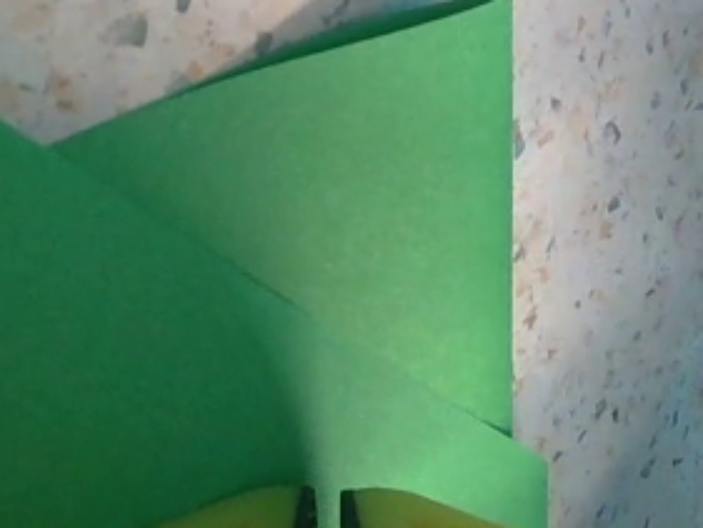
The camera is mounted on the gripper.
the paper at pixel (13, 331) to the spot at (81, 11) dist (mm):
22
the paper at pixel (13, 331) depth estimate (mm):
65
the spot at (246, 198) depth value (mm):
79
